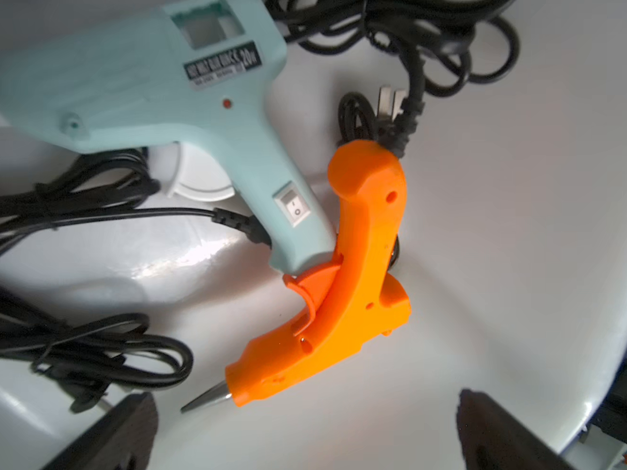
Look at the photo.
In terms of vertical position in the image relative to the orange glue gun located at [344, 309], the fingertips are further down.
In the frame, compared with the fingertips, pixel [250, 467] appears lower.
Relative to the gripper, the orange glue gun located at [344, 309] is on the right.
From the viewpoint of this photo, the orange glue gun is 15 cm away.
